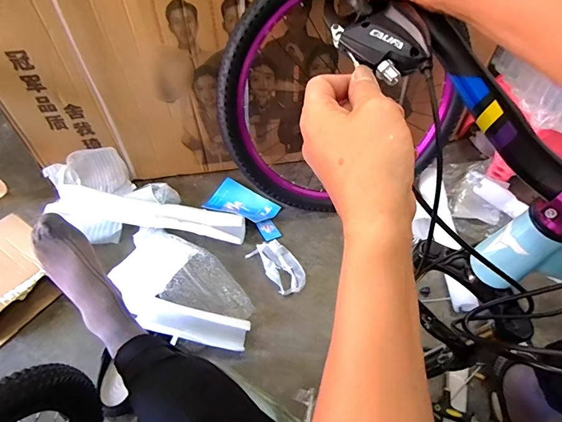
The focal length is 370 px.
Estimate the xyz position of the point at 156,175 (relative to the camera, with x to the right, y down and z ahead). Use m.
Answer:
(-0.402, -0.116, 1.198)

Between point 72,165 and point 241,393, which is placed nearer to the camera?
point 241,393

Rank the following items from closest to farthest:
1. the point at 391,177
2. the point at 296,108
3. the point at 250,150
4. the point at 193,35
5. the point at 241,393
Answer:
the point at 391,177 < the point at 241,393 < the point at 193,35 < the point at 250,150 < the point at 296,108

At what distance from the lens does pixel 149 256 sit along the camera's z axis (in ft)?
3.266

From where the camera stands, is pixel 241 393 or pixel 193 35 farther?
pixel 193 35

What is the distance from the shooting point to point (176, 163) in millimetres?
1185

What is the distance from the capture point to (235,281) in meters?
0.983

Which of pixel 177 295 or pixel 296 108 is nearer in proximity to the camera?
pixel 177 295

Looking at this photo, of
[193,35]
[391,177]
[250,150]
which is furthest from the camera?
[250,150]

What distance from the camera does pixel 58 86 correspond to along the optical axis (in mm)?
941

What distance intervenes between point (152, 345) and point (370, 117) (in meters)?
0.532

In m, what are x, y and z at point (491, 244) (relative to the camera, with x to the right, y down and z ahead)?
(0.231, 0.037, 0.406)

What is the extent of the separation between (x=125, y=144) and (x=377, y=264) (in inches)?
41.54

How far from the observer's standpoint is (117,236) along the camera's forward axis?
1081 mm

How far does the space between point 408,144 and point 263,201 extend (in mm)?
935

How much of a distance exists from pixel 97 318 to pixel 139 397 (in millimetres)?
151

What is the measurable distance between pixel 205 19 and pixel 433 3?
701 mm

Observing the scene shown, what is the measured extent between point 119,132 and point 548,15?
106.1cm

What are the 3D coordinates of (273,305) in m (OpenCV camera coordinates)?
(-0.020, 0.245, 0.955)

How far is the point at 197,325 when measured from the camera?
2.838 feet

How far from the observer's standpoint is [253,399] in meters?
0.611

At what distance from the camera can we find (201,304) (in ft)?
2.952

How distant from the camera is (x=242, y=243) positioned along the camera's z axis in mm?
1048
